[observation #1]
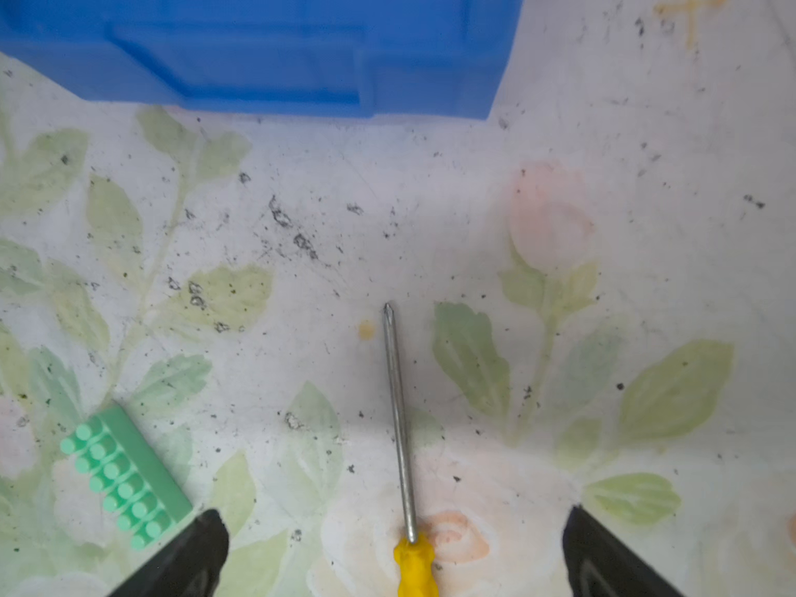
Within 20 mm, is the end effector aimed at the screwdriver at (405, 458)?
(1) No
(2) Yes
1
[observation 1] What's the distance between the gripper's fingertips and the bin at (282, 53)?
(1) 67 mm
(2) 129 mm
2
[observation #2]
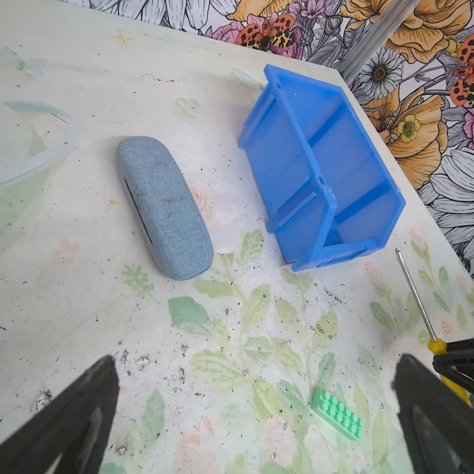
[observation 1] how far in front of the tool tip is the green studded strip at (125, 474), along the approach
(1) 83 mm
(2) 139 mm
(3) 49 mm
3
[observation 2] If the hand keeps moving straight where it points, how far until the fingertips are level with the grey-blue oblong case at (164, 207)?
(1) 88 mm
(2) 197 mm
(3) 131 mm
2
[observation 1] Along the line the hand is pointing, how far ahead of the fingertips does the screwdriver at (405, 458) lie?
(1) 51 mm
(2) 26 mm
1
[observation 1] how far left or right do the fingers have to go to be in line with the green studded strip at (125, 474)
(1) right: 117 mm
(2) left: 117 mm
2
